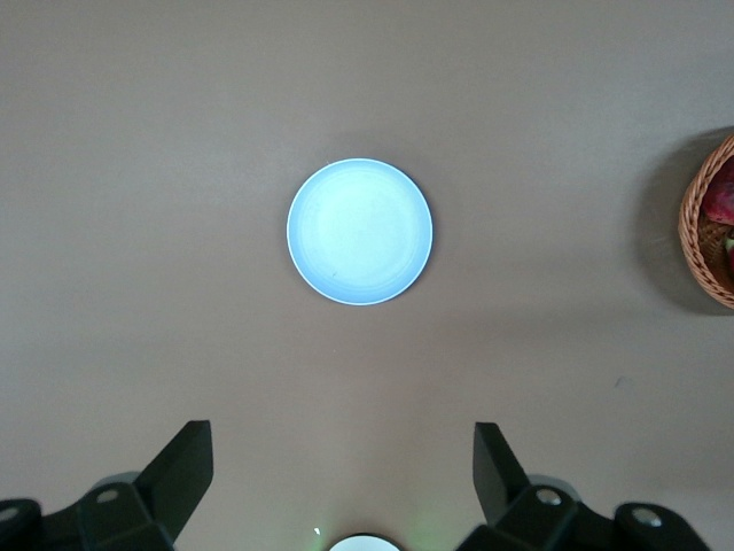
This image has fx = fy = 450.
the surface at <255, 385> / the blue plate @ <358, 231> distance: 28.7 centimeters
